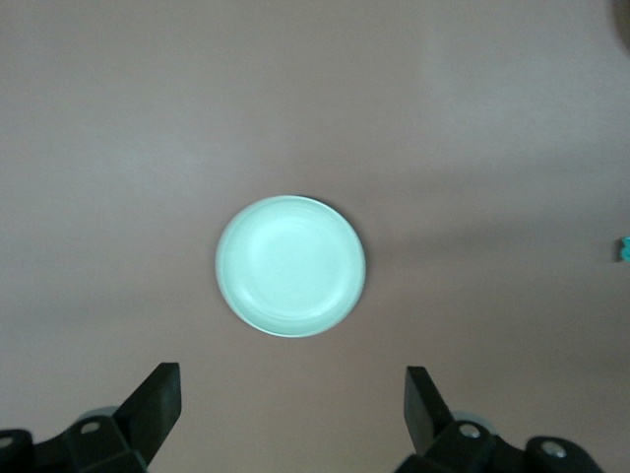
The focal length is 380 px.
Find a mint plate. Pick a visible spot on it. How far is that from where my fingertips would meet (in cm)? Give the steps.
Where the fingertips would meet: at (294, 385), depth ≈ 16.4 cm
Mint plate: at (290, 265), depth ≈ 54.9 cm
Forward = object depth − fingertip depth = 54.9 − 16.4 = 38.5 cm
Right of the fingertips ≈ -2.9 cm
Down from the fingertips ≈ -2.7 cm
Distance = √(forward² + right² + down²) = √(38.5² + (-2.9)² + (-2.7)²) = 38.7 cm
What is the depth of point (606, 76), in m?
0.509
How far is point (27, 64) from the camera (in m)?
0.499
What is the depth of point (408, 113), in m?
0.514
